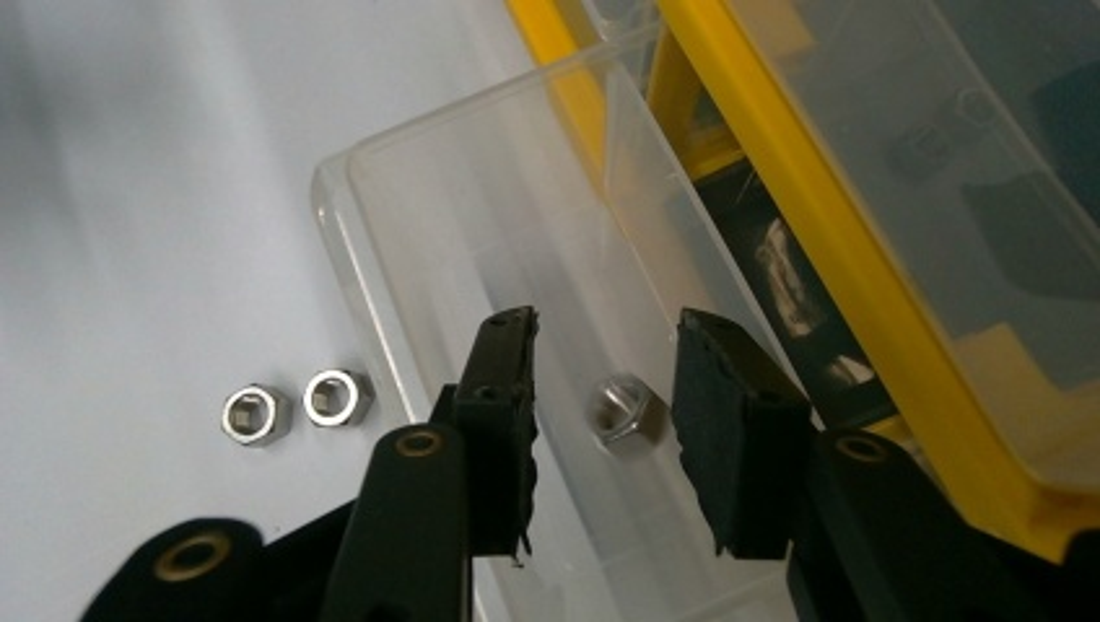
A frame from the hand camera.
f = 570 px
For a 5 cm opening, is the small nut located at <258, 408> narrow enough? Reply YES or NO. Answer: YES
